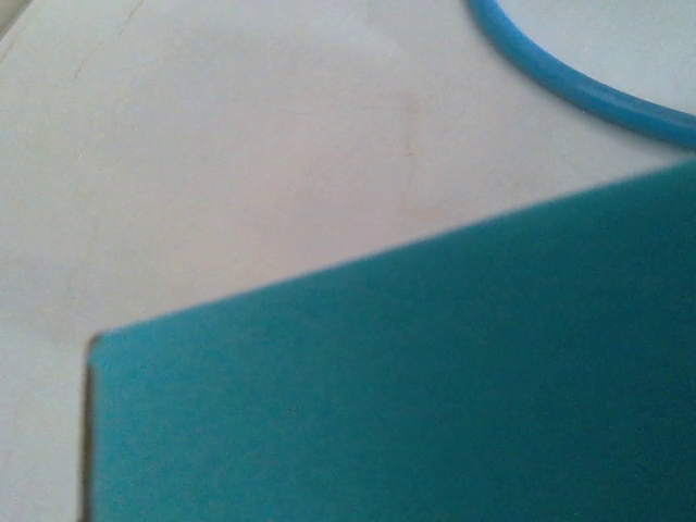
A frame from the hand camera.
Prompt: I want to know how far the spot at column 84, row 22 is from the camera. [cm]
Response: Depth: 22.7cm.

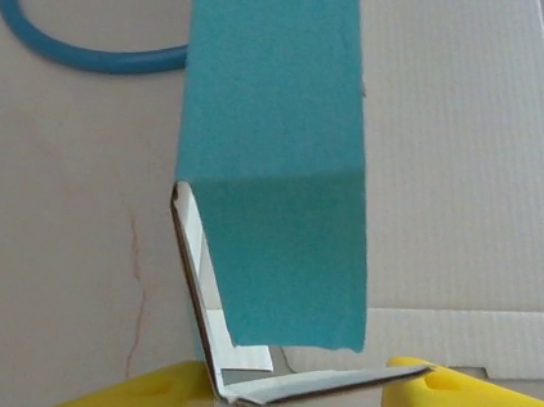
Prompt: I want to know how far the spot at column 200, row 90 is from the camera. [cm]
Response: Depth: 6.3cm.

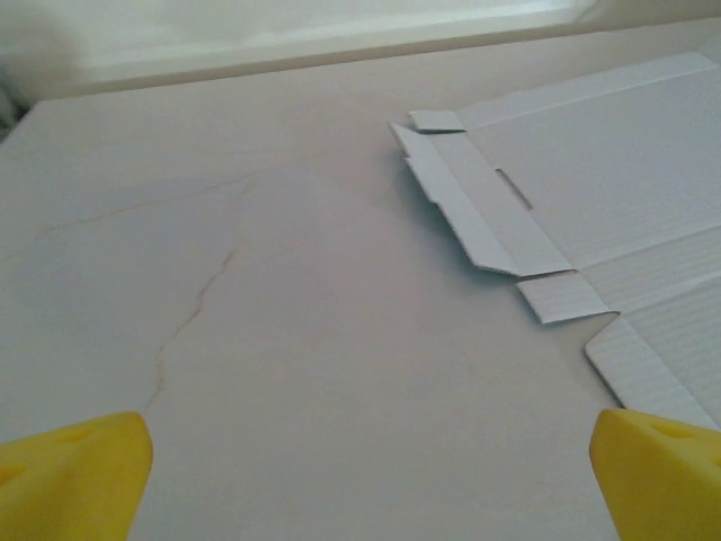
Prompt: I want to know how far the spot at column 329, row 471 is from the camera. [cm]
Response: Depth: 15.5cm.

